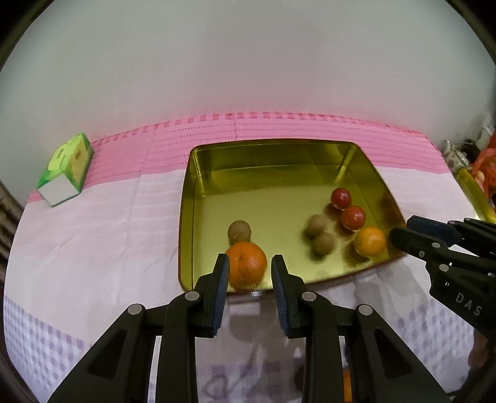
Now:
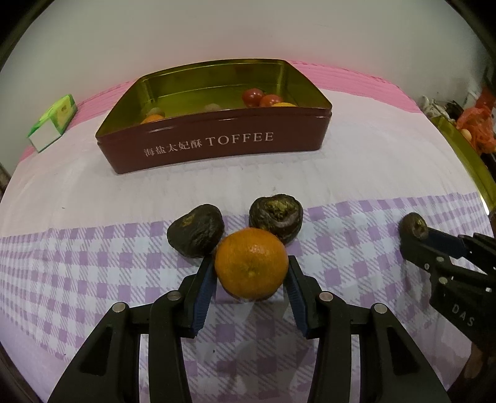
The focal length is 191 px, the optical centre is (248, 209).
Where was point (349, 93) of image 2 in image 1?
[398, 168]
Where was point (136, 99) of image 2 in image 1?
[189, 181]
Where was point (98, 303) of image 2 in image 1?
out of view
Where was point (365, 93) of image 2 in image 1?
[408, 162]
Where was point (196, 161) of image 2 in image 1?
hidden
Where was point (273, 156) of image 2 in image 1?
[354, 283]
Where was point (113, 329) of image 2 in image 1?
on the gripper
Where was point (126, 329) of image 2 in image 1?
on the gripper
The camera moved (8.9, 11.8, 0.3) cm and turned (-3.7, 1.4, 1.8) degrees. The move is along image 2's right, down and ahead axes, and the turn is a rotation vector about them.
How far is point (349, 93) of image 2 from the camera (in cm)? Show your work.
Match in image 1: (398, 168)
Lens distortion: too large to triangulate
Depth ≈ 28.6 cm
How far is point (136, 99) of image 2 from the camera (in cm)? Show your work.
Match in image 1: (189, 181)
Lens distortion: too large to triangulate
Depth ≈ 21.6 cm
